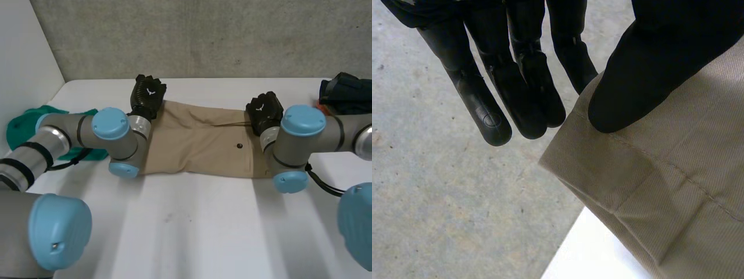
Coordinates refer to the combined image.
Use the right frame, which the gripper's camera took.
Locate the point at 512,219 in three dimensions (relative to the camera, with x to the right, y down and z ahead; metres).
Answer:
(-0.088, 0.153, 0.442)

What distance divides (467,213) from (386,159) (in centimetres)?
18.1

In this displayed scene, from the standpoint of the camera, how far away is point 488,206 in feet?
1.440

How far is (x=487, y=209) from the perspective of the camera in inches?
17.24

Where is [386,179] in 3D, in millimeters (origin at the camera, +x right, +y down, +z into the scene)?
(-320, 71, 419)

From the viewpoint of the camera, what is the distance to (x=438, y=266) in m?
0.411

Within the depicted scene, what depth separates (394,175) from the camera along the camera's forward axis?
1.386 ft

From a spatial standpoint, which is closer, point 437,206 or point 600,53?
point 437,206

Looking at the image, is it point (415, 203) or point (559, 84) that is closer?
point (415, 203)

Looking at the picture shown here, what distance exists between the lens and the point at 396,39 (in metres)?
0.459

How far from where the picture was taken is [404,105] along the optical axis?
44.3cm

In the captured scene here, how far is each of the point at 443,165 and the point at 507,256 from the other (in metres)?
0.212

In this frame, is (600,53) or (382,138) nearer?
(382,138)

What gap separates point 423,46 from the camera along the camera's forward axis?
1.525ft

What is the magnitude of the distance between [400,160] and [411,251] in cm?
16.8

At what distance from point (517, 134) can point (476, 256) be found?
24.5 cm

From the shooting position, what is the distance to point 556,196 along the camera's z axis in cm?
46.1

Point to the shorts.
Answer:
(674, 175)
